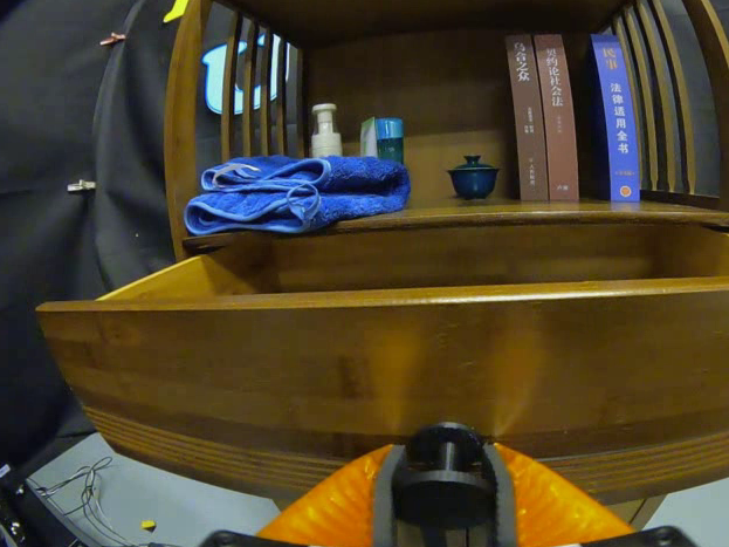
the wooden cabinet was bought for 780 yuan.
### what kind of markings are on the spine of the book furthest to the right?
it has chinese characters running down it, mostly in white.

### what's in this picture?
a wooden cabinet with an open drawer and a shelf holding a towel, bottles, a small lidded cup and some books, with a gripper in front.

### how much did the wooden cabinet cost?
780 yuan

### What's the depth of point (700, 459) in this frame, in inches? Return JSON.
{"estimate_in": 4.2}

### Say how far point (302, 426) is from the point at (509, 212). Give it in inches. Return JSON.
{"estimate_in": 8.8}

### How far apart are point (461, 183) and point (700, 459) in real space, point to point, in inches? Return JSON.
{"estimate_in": 17.9}

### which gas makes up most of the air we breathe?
nitrogen

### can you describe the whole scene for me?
a gripper with orange fingers is right in front of a wooden piece of furniture whose drawer is pulled open. the shelf above it has a folded blue towel, a pump bottle, a blue-green container, a dark teal lidded cup and three upright books. dark fabric hangs in the background, and some thin cables lie on the pale floor at the lower left.

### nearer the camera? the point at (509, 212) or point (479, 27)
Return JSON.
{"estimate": "point at (509, 212)"}

